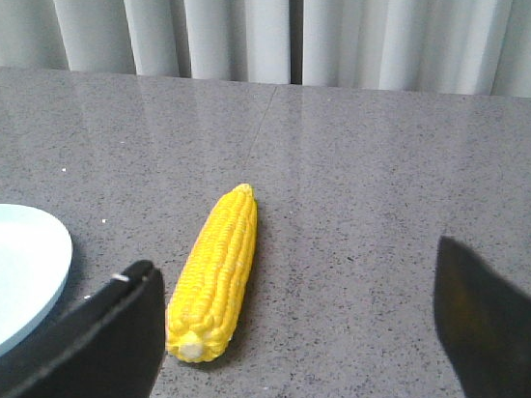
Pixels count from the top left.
Q: Pretend the robot grabs the plate at column 29, row 241 and brings it to the corn. Does the gripper carry it left or right in the frame?
A: Right
Q: The plate at column 29, row 241 won't move. To reach it, does the corn go up or down in the image?
A: Up
